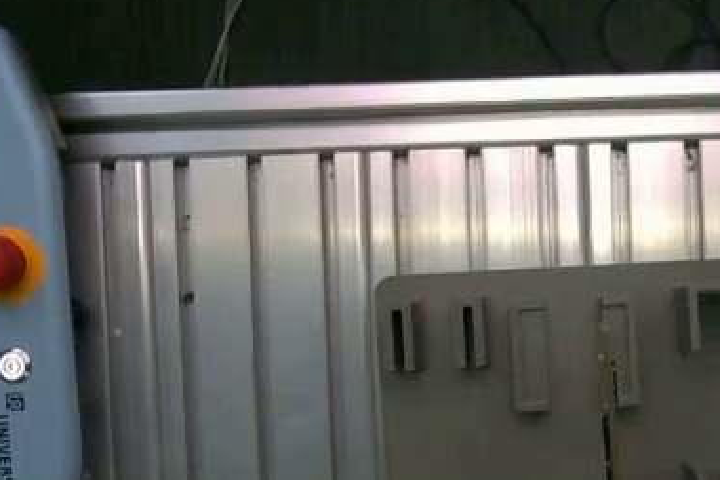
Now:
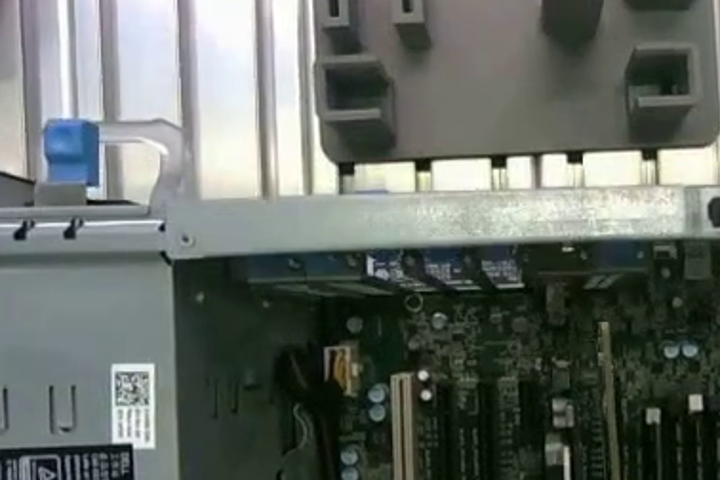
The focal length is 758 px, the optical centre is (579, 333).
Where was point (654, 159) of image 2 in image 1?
out of view
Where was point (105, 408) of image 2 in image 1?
out of view
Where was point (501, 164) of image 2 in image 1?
out of view
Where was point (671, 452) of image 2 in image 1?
out of view
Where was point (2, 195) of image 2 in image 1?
out of view
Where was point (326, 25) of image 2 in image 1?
out of view
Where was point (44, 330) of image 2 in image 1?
out of view
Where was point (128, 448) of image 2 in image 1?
out of view
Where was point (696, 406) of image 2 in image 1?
out of view
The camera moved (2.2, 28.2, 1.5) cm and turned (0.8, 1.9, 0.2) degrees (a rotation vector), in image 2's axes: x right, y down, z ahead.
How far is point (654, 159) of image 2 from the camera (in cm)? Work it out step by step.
Match in image 1: out of view, so can't triangulate
Estimated depth ≈ 39.9 cm
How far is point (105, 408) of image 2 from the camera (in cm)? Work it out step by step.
Match in image 1: out of view, so can't triangulate
Estimated depth ≈ 22.5 cm
